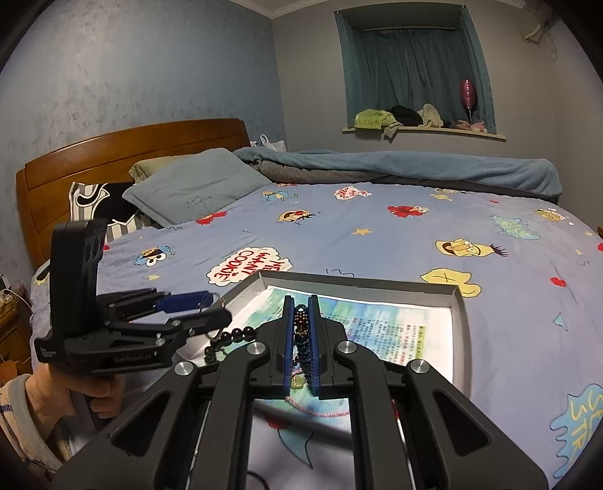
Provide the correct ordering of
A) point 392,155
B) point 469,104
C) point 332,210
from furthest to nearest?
point 469,104, point 392,155, point 332,210

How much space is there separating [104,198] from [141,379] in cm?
98.9

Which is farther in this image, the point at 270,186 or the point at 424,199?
the point at 270,186

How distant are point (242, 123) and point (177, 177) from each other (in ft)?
3.51

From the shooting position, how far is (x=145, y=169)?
97.0cm

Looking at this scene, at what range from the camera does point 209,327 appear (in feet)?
0.55

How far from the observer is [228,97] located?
1573mm

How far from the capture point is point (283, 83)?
2072 mm

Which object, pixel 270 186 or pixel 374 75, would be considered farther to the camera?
pixel 374 75

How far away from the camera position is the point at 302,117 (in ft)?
7.14

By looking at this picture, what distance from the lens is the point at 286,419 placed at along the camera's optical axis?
149 mm

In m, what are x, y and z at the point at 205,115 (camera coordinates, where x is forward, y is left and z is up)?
(1.431, 0.691, 0.990)

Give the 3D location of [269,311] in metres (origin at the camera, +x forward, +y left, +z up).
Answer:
(0.312, 0.040, -0.089)

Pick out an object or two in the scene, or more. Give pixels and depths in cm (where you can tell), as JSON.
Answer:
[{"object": "tray", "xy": [461, 324], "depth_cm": 18.3}, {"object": "dark blue bead bracelet", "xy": [301, 328]}, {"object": "wooden headboard", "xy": [131, 143], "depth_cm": 96.4}]

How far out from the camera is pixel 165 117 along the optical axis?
45.56 inches

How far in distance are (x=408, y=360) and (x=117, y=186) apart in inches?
48.96

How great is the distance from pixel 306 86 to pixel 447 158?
1.80 m

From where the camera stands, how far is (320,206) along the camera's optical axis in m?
0.77
